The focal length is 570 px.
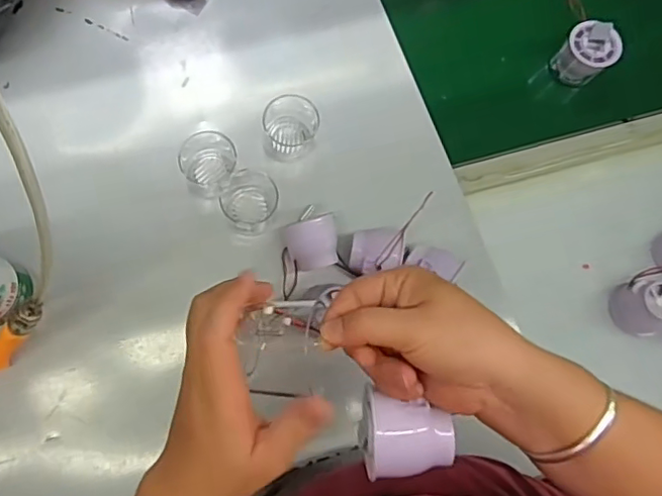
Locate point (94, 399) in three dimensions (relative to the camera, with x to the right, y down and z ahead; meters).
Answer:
(-0.242, 0.155, 0.567)

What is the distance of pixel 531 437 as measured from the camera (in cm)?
35.3

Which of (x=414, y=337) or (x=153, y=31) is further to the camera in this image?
(x=153, y=31)

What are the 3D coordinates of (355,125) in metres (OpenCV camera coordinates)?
(0.024, -0.136, 0.636)

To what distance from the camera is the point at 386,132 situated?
63.6 centimetres

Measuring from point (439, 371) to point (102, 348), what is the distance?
380 mm

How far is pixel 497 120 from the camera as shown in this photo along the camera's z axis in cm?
81.0

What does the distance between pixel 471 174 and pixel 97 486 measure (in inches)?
20.76

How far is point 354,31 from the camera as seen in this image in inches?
26.27

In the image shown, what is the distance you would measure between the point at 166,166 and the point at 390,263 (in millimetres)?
257

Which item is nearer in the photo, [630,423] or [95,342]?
[630,423]

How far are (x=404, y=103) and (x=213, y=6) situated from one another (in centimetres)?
25.6

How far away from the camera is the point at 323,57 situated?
655 mm

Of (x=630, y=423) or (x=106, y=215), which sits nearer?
(x=630, y=423)

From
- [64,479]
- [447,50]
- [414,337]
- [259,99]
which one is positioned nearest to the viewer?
[414,337]

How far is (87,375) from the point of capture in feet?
1.86

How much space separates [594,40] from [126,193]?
561 mm

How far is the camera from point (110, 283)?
580mm

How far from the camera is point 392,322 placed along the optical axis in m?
0.34

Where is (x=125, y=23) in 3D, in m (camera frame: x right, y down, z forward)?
(-0.246, -0.270, 0.647)

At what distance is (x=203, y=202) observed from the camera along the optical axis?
61.0cm

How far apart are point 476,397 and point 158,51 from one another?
51.6 cm

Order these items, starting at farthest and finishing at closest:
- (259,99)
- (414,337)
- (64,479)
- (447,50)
(447,50) > (259,99) > (64,479) > (414,337)
